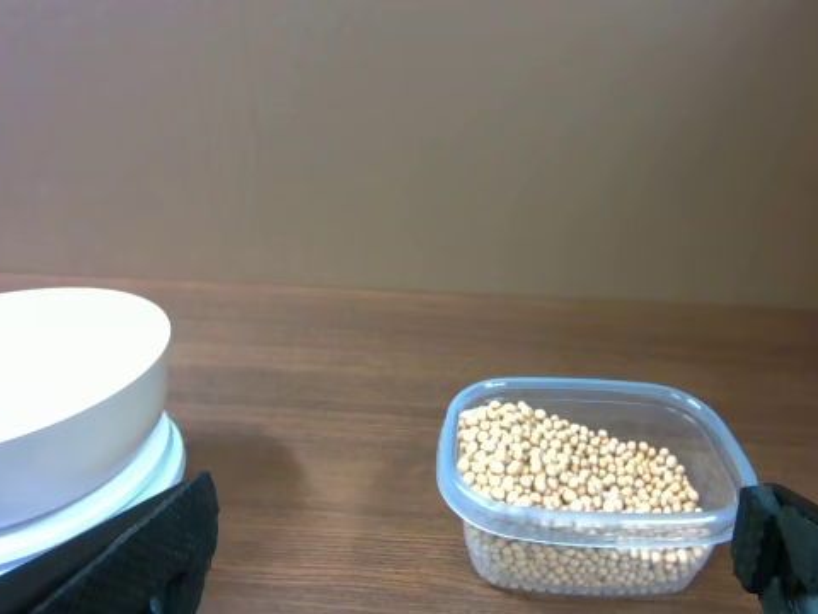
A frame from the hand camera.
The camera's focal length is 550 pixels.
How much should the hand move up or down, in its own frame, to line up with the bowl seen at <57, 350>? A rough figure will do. down: 10 cm
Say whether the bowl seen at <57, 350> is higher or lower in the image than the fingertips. higher
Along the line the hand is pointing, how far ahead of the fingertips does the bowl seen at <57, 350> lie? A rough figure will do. about 23 cm
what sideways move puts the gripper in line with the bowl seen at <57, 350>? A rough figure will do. left: 28 cm
